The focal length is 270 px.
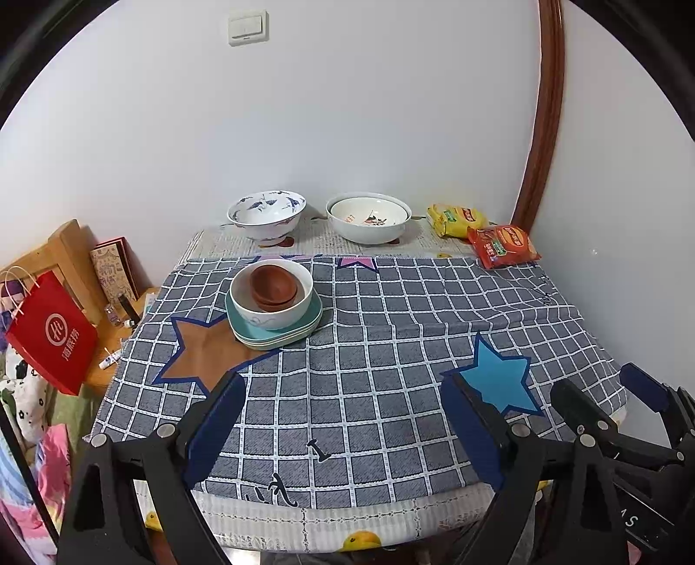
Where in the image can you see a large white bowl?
(368, 217)

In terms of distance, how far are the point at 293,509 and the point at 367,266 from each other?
43.1 cm

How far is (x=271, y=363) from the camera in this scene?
1.189 ft

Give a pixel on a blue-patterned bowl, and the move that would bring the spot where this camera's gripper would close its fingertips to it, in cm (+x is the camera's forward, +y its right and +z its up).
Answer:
[266,214], offset (49.8, -19.2, 25.6)

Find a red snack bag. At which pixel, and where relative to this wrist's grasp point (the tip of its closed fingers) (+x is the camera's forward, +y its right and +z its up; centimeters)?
[504, 246], offset (39.6, 37.2, 16.5)

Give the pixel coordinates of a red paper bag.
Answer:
(50, 333)

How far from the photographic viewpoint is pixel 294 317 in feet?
1.200

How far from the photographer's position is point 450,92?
480 millimetres

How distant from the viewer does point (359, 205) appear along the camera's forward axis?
0.653 meters

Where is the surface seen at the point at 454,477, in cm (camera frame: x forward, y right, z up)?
(24.5, 13.1, -20.6)

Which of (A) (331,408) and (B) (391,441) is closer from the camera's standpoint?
(B) (391,441)

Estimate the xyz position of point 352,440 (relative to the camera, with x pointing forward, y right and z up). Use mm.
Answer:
(287, 11, -162)

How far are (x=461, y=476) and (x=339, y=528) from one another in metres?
0.153

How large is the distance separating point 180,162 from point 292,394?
0.631 m

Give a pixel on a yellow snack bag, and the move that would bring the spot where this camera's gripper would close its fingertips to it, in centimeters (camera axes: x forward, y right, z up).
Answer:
[454,217], offset (48.1, 28.2, 24.8)

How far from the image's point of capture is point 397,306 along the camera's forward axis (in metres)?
0.452

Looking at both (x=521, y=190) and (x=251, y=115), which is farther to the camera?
(x=521, y=190)

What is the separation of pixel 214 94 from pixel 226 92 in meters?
0.030

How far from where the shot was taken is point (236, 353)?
367mm

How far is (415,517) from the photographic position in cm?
21.8

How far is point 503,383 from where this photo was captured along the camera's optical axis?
0.337 meters

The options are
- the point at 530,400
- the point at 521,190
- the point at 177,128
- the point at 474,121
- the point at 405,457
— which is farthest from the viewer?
the point at 521,190
